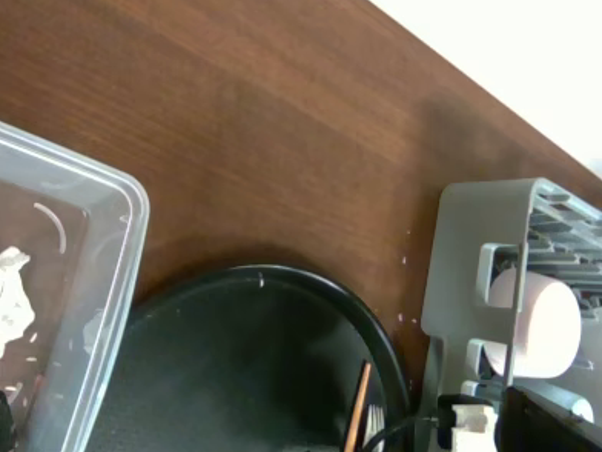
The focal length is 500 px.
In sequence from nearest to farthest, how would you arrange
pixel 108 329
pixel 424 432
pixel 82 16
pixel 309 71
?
pixel 108 329 → pixel 82 16 → pixel 309 71 → pixel 424 432

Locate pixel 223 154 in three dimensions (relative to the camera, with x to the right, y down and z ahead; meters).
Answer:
(-0.065, -0.059, 0.414)

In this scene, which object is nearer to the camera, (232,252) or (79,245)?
(79,245)

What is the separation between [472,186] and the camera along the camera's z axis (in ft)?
1.791

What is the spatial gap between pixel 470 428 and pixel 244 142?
28.8 centimetres

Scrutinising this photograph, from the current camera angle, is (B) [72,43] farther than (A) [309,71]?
No

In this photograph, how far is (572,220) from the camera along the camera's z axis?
0.591m

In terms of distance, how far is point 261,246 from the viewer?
432 millimetres

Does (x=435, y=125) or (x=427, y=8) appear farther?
(x=435, y=125)

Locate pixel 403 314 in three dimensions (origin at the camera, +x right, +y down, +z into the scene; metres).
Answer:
(0.105, 0.092, 0.530)

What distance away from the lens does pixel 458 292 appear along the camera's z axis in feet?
1.709

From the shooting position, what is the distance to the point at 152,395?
14.41 inches

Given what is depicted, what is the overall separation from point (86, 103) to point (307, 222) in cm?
21.4

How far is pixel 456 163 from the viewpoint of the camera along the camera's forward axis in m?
0.593

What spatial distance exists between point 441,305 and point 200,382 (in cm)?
27.0

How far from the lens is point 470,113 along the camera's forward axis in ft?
2.008

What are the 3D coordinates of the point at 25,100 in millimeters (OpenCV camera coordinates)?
(-188, -86, 326)

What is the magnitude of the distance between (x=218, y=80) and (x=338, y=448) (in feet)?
1.152

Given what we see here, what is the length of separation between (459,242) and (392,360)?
14.5 centimetres

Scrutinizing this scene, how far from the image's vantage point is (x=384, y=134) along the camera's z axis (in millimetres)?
527

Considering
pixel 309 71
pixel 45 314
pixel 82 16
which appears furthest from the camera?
pixel 309 71

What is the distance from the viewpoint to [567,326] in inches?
20.92

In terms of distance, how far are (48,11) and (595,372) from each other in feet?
2.166
